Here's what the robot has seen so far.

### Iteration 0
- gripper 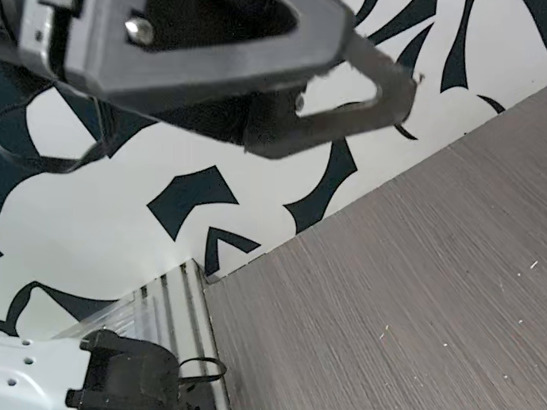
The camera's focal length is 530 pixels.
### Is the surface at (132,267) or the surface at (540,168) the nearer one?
The closer one is the surface at (540,168).

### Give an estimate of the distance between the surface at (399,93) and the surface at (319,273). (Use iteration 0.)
They're about 17.2 inches apart.


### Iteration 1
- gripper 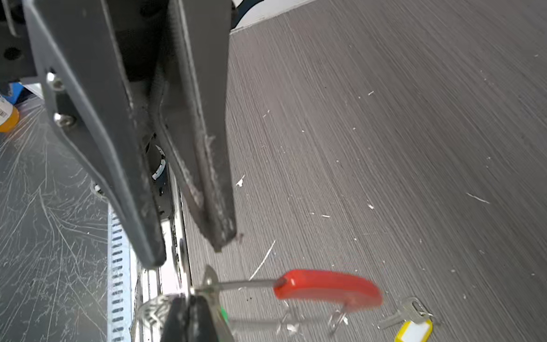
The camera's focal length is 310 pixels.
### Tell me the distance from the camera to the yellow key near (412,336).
Somewhere near 16.1 inches.


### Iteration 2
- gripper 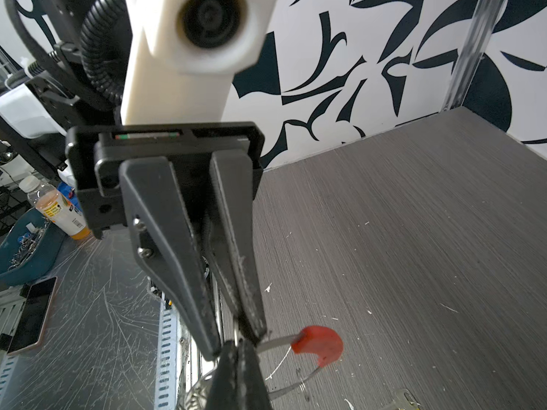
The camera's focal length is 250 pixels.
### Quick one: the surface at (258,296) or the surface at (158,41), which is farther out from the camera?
That would be the surface at (258,296).

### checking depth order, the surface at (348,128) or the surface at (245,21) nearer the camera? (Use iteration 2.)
The nearer one is the surface at (245,21).


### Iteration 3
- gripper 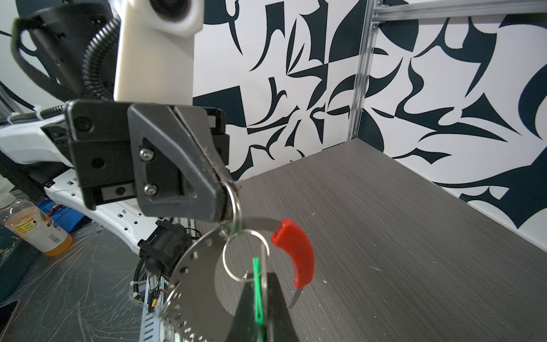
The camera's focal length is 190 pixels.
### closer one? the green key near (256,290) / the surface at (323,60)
Going with the green key near (256,290).


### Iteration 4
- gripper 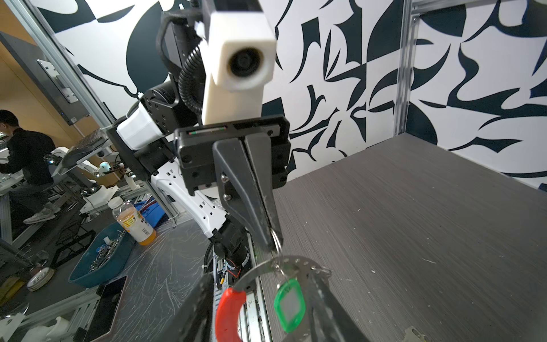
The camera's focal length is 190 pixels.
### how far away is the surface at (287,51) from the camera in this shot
Close to 24.3 inches.

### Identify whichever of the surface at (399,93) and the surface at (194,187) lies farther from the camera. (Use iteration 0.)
The surface at (194,187) lies farther out.

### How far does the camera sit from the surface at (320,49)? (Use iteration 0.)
Its depth is about 6.7 inches.


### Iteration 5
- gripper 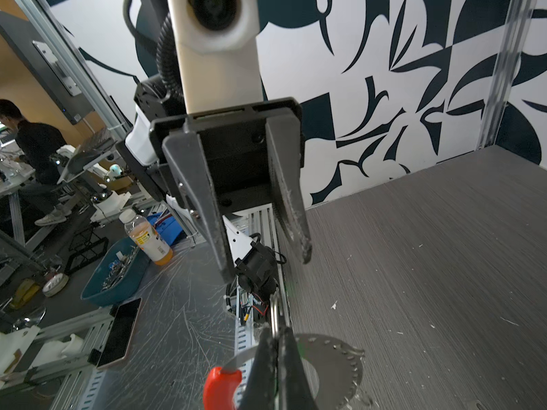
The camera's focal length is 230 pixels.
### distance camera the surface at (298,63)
About 22.9 inches.

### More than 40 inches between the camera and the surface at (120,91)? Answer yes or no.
No

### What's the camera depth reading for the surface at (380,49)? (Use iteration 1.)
Estimated at 22.9 inches.

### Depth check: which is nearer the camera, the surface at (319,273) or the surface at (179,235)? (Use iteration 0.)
It's the surface at (319,273).

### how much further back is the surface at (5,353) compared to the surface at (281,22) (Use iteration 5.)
Depth difference is 3.4 inches.

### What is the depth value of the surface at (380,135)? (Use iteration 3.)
About 29.6 inches from the camera.

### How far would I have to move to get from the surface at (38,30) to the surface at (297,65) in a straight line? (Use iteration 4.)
Close to 27.2 inches.

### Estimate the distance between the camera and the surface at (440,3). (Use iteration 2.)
The surface at (440,3) sits about 24.3 inches away.

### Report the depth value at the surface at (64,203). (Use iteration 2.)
It's about 23.0 inches away.

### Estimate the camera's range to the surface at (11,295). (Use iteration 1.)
Estimated at 17.4 inches.

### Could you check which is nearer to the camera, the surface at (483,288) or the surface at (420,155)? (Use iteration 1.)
That's the surface at (483,288).

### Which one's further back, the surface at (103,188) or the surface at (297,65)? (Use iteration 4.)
The surface at (103,188) lies farther out.

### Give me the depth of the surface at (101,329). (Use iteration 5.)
25.4 inches, roughly.

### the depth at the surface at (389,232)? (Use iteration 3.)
The depth is 19.1 inches.

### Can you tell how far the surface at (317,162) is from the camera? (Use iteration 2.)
27.5 inches, roughly.

